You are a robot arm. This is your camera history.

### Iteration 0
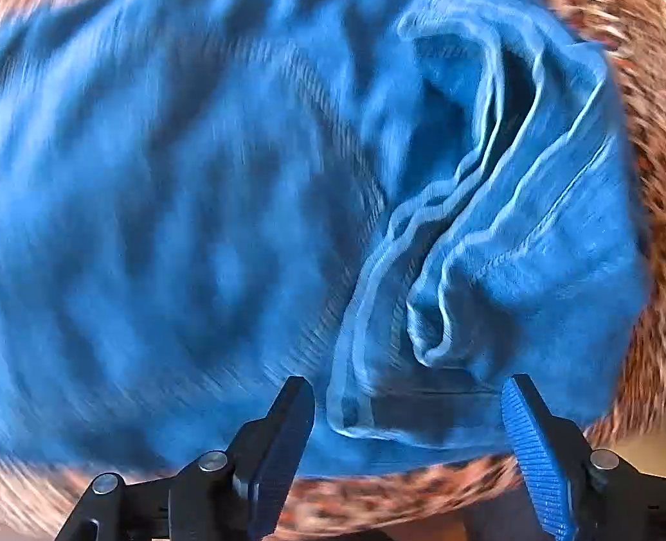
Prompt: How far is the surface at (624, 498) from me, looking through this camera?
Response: roughly 2.0 inches


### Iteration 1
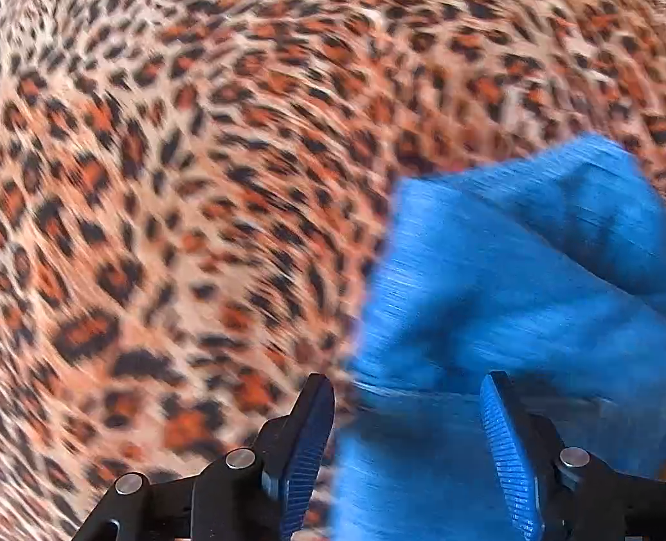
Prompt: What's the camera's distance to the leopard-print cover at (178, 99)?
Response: roughly 5.0 inches

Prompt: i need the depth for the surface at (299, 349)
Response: roughly 5.3 inches


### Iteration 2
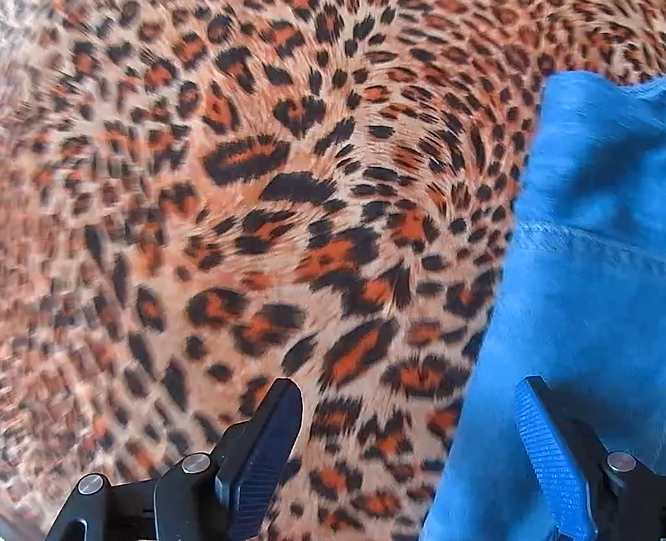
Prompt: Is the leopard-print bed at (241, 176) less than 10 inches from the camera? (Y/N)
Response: Y

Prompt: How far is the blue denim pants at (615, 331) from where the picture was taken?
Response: roughly 4.5 inches

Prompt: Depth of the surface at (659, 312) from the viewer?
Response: roughly 4.3 inches

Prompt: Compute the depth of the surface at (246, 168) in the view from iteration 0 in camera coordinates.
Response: roughly 6.4 inches

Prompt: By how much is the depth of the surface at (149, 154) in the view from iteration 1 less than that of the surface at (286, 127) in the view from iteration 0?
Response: 1.5 inches

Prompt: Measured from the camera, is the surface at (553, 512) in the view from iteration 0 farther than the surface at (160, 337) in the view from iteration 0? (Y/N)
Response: N

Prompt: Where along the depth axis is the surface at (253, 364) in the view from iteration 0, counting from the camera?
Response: roughly 6.6 inches

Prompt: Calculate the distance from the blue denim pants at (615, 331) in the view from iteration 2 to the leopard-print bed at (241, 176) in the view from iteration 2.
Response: roughly 6.2 inches

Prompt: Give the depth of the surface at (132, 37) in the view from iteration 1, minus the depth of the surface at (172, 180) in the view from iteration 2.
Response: -1.4 inches

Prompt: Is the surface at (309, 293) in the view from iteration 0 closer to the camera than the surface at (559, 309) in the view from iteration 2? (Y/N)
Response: N

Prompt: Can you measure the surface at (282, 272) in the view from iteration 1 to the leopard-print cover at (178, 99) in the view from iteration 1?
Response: roughly 2.9 inches

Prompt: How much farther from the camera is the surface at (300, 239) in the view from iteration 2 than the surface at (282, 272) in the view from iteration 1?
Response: 0.9 inches

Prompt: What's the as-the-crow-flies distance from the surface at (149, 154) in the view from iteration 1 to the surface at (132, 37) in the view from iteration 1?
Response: roughly 2.1 inches

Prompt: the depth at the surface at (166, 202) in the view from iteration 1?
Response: roughly 5.0 inches

